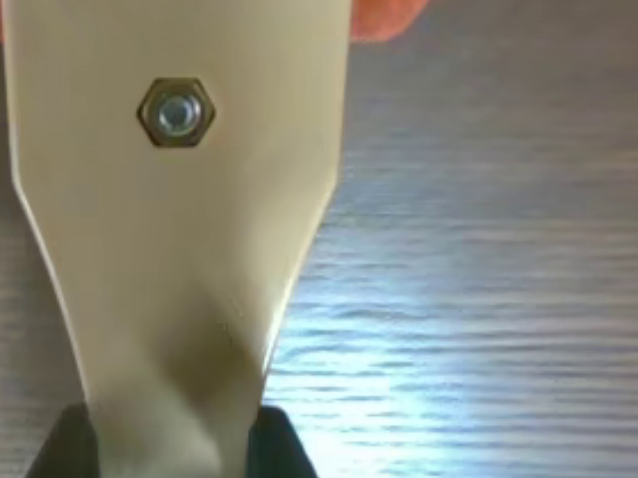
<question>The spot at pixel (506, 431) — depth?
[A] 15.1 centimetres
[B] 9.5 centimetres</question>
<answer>[A] 15.1 centimetres</answer>
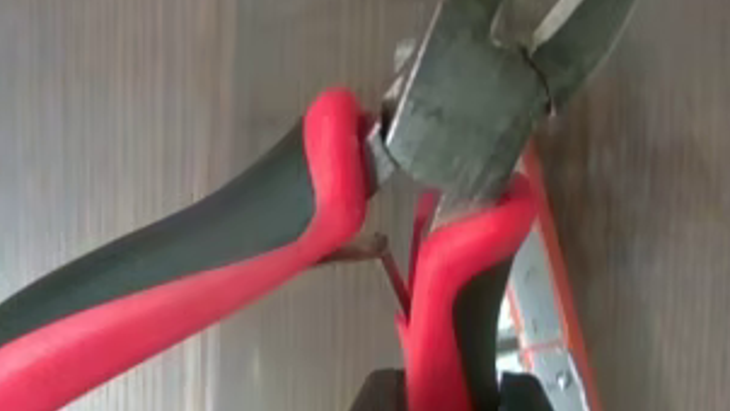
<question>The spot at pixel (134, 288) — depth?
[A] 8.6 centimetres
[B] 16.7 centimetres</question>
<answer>[A] 8.6 centimetres</answer>
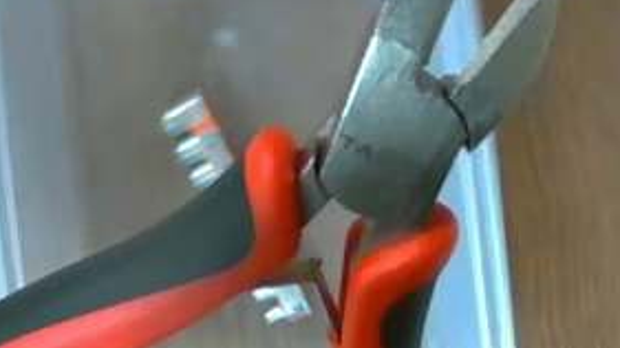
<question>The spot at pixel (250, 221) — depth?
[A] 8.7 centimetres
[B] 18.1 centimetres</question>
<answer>[A] 8.7 centimetres</answer>
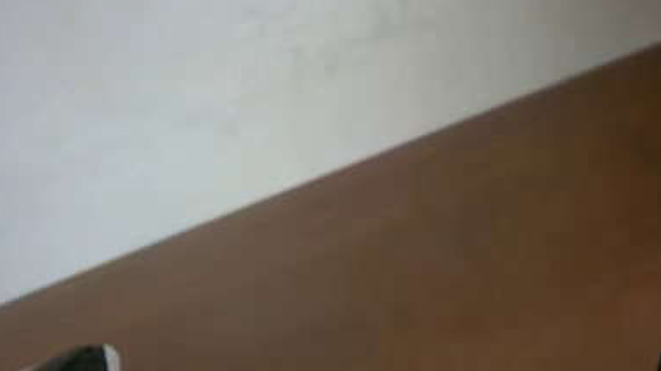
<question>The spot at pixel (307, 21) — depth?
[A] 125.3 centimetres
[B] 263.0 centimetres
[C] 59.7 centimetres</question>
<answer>[C] 59.7 centimetres</answer>
